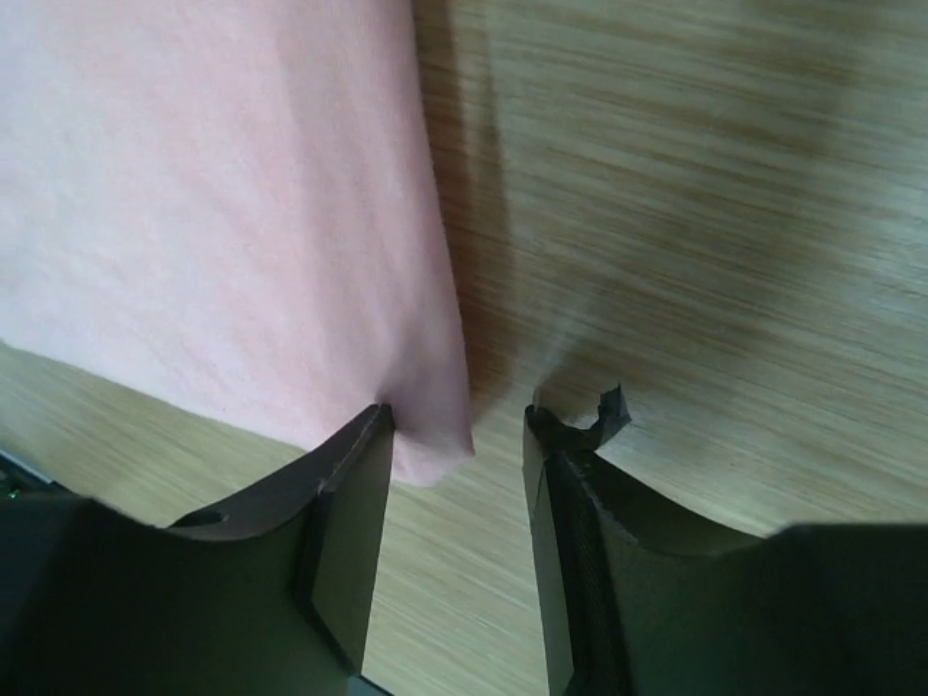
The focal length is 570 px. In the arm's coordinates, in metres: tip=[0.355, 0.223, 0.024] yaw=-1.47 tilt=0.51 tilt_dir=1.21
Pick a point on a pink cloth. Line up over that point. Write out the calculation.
Pink cloth: pixel (224, 238)
Spot straight below the gripper: (455, 415)
Offset right in the picture: about -0.062 m
Offset up in the picture: about 0.039 m
Picture right, in the arm's axes = (cos(yaw), sin(yaw)) = (cos(-1.47), sin(-1.47)) = (0.101, -0.995)
Picture up, in the arm's axes = (-sin(yaw), cos(yaw)) = (0.995, 0.101)
Move = offset right * picture right + offset up * picture up = -0.062 * (0.101, -0.995) + 0.039 * (0.995, 0.101) = (0.033, 0.066) m
Goal = tip + move = (0.355, 0.223) + (0.033, 0.066) = (0.388, 0.289) m
Distance to move = sqrt(0.033^2 + 0.066^2) = 0.074 m
Lined up before the move (within 0.02 m)? 0.074 >= 0.02, so no
